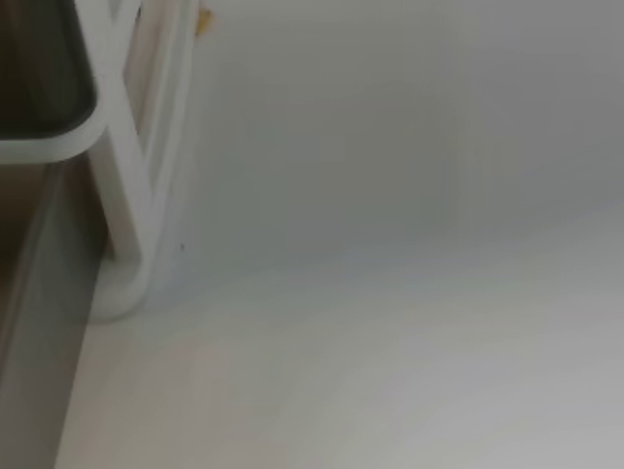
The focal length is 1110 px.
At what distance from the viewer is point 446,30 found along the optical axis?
0.632 m

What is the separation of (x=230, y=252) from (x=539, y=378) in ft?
0.510

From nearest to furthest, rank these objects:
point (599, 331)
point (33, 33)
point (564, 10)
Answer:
1. point (33, 33)
2. point (599, 331)
3. point (564, 10)

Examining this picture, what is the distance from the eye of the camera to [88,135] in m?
0.420

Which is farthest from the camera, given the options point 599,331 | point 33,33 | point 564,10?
point 564,10

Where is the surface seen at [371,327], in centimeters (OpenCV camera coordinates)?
(2.7, 4.2, 49.8)

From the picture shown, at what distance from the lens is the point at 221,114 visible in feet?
1.938

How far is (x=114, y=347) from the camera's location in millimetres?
494

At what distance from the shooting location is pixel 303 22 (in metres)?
0.639

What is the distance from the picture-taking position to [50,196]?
0.422m

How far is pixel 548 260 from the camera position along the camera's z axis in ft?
1.707

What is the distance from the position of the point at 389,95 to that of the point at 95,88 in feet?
0.721

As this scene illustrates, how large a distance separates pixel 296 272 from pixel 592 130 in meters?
0.181

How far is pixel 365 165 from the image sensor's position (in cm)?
56.4

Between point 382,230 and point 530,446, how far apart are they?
13.1cm

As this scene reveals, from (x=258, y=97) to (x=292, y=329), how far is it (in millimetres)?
154

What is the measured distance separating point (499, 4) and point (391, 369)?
0.265 meters

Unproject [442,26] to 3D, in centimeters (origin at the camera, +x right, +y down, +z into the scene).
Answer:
(7.5, -12.0, 63.5)

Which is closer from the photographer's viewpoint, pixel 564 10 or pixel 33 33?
pixel 33 33

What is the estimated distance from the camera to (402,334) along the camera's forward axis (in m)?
0.495

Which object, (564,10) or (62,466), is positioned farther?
(564,10)

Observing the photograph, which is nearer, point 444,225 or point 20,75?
point 20,75

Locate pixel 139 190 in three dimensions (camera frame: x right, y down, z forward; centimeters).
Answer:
(-7.3, -1.9, 48.5)
